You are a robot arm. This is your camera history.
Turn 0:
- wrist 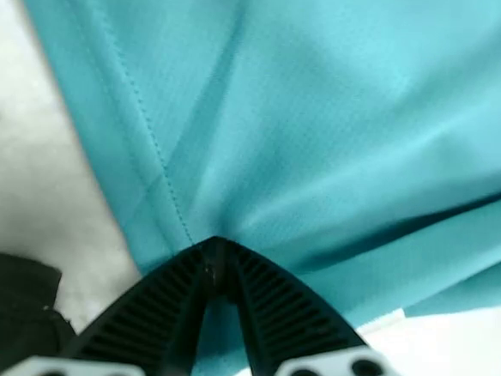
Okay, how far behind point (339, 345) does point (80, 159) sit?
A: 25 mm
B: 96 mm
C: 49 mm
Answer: A
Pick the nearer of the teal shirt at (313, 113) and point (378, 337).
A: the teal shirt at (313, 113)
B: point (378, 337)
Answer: A
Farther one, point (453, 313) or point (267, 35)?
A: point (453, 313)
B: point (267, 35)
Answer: A
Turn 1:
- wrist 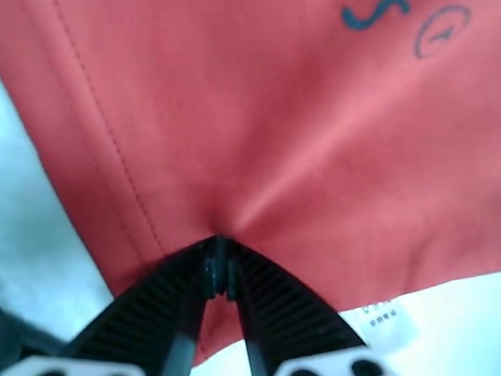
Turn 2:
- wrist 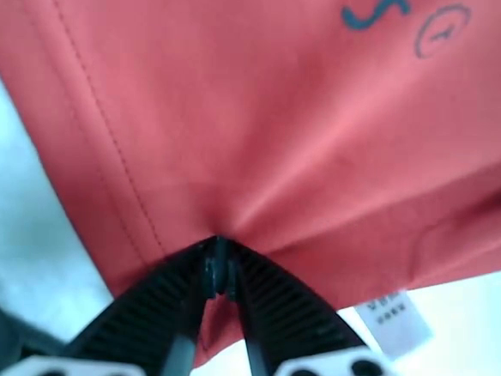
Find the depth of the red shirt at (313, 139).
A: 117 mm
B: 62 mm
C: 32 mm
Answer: A
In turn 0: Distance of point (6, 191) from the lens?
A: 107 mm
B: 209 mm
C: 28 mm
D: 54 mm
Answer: A
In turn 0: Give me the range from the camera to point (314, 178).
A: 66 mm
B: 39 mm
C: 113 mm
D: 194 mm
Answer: C
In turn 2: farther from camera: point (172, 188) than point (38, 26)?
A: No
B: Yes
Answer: B
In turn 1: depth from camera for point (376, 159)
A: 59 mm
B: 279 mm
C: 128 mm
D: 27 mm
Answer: C
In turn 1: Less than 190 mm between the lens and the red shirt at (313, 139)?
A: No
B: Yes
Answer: B
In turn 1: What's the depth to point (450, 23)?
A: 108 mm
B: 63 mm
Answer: A
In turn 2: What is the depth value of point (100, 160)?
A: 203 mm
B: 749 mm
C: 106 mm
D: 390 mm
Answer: C
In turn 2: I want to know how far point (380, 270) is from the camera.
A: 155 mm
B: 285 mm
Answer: A
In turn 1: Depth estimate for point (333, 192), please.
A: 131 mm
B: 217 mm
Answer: A
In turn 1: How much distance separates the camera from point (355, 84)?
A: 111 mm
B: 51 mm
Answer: A
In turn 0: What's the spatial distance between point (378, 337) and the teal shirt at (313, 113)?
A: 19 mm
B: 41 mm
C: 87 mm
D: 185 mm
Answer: C
